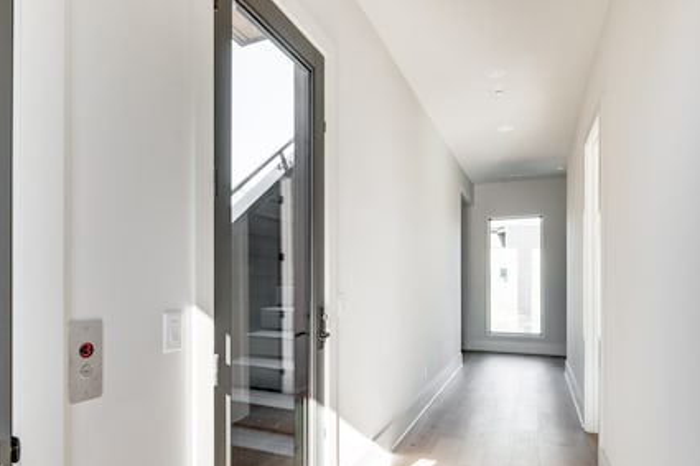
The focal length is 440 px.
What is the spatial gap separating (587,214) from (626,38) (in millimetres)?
1923

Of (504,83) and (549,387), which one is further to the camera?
(549,387)

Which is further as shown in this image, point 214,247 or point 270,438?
point 270,438

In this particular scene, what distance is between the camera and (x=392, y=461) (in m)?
3.04

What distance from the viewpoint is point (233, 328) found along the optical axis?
162 centimetres

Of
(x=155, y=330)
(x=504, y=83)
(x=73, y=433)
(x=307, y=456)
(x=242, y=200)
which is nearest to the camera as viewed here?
(x=73, y=433)

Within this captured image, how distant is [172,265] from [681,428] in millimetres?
1706

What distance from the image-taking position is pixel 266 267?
1934 mm

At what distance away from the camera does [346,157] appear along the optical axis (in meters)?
2.67

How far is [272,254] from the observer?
1994mm

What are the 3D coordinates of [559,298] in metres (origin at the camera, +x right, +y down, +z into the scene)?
(3.51, 1.13, 7.43)

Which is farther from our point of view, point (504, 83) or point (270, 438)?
point (504, 83)

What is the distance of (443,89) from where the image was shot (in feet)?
13.7

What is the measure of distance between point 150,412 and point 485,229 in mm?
7466

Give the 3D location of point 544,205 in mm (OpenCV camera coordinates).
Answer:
(3297, -445, 7655)

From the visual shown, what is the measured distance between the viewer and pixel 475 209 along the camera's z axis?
813 cm

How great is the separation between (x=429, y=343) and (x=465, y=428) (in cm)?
104

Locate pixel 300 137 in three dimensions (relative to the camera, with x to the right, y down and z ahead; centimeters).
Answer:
(-25, -48, 228)

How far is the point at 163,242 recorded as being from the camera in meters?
1.29

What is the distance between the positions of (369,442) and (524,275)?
577 cm

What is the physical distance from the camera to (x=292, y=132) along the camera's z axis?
2.21 meters

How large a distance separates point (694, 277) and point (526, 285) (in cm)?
675

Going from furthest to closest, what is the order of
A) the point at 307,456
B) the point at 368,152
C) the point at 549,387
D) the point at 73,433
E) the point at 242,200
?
the point at 549,387 > the point at 368,152 > the point at 307,456 > the point at 242,200 > the point at 73,433
